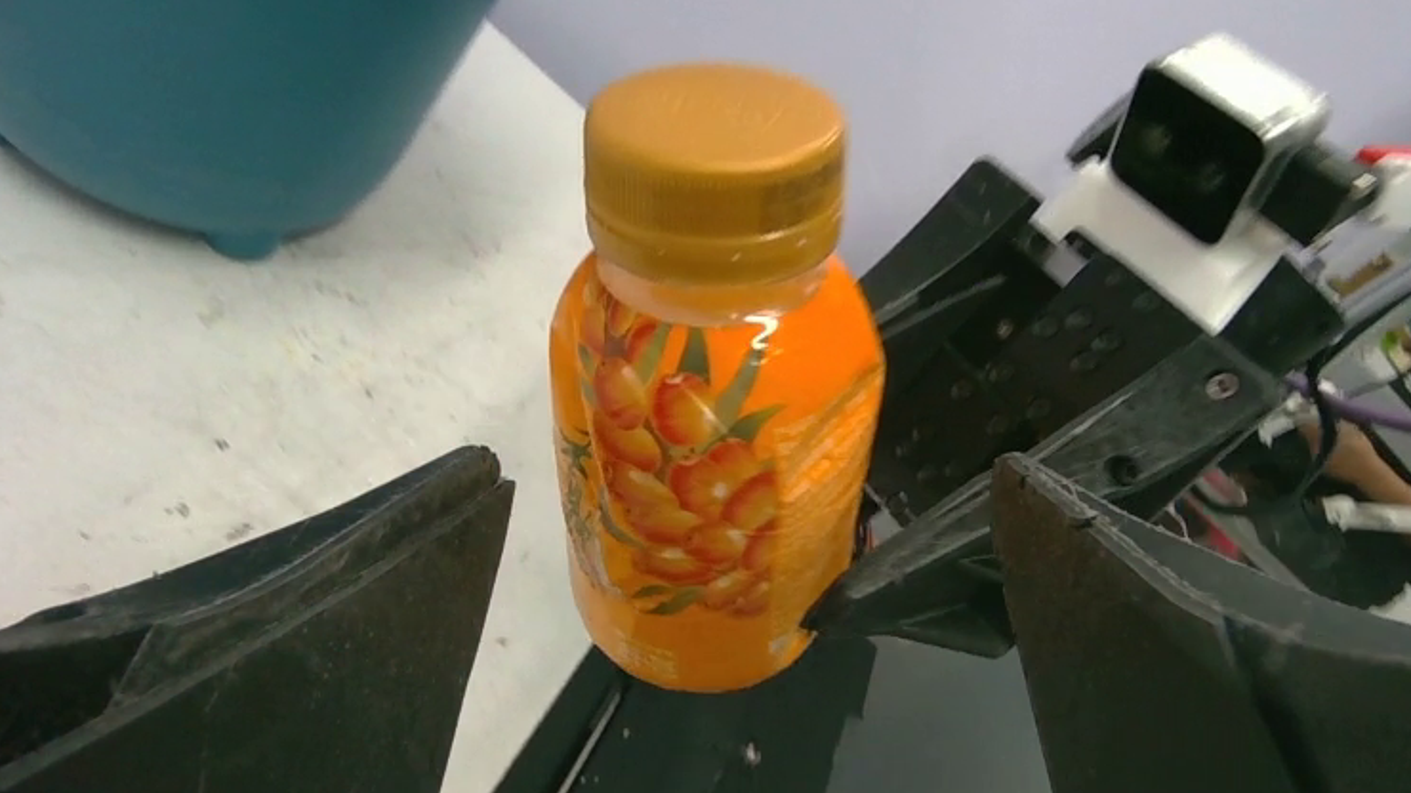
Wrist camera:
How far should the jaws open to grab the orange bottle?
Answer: Side to side, the width of the orange bottle is about 5.7 centimetres.
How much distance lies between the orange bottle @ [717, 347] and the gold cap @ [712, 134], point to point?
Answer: Going straight from the orange bottle @ [717, 347] to the gold cap @ [712, 134] covers 3.1 centimetres.
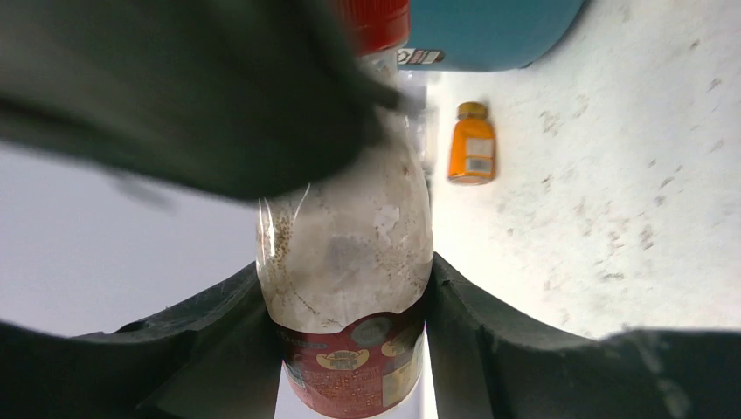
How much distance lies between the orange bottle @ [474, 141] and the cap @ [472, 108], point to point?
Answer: Going straight from the orange bottle @ [474, 141] to the cap @ [472, 108] covers 5.4 centimetres.
